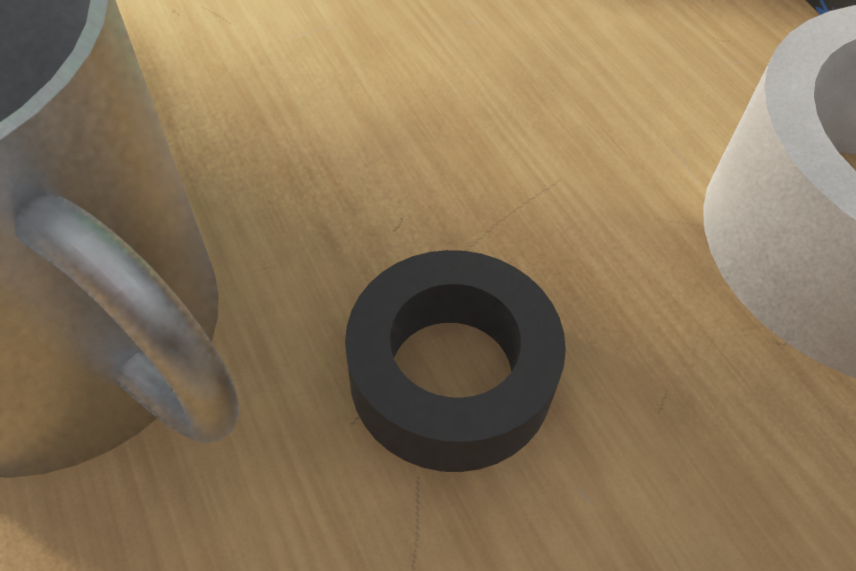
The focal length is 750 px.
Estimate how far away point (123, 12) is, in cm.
28.0
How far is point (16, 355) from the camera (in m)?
0.14
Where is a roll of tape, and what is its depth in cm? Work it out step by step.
Pixel: (479, 306)
Endpoints: (443, 251), (470, 470)
Apparent size = sqrt((470 - 443)**2 + (470 - 251)**2) = 221 px
Real size ~ 5.6 cm
Distance = focal length * real size / apparent size = 750 * 5.6 / 221 = 19.0 cm
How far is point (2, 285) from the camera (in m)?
0.13
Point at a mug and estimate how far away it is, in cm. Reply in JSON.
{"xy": [135, 194], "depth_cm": 14.7}
